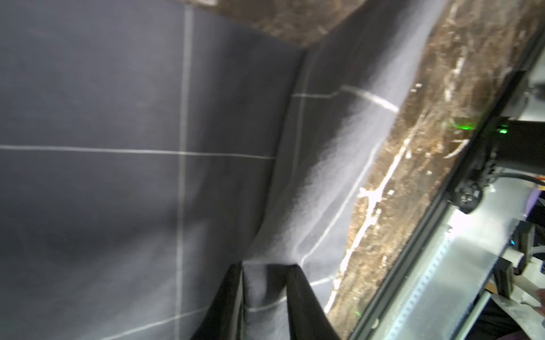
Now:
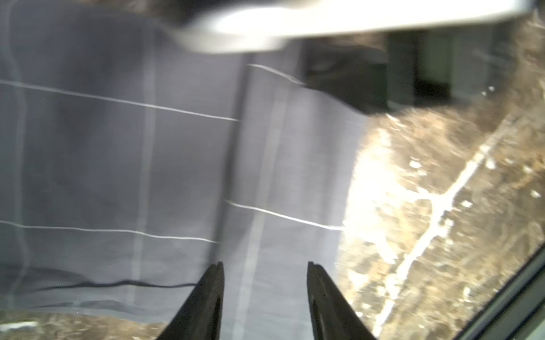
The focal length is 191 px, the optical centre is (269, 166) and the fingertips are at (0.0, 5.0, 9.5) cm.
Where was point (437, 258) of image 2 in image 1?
[368, 243]
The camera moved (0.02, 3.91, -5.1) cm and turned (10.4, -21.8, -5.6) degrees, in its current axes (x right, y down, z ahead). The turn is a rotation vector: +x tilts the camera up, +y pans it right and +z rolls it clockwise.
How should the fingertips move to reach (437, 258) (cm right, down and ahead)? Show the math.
Same point in image 1: (368, 243)
Lens distortion: small
Corrected for the turn = (368, 243) rotated by (-10.4, 21.8, 5.6) degrees = (499, 347)
Parallax in y = 347 - 258 = 89 px
Pixels from centre = 347 - 166 = 181 px
Depth = (focal length * move down - pixels from centre * move ahead) / parallax = (191 * 3.91 - 181 * (-5.1)) / 89 = (746.81 - (-923.1)) / 89 = 1669.91 / 89 = 18.8 cm
Right of the camera ≈ 16.6 cm
Down from the camera ≈ 8.6 cm
Offset = (right, down, depth) - fingertips = (16.6, 8.6, 18.8) - (0.0, 5.0, 9.5) = (16.6, 3.6, 9.3) cm
Would the fingertips close on that exact spot? no
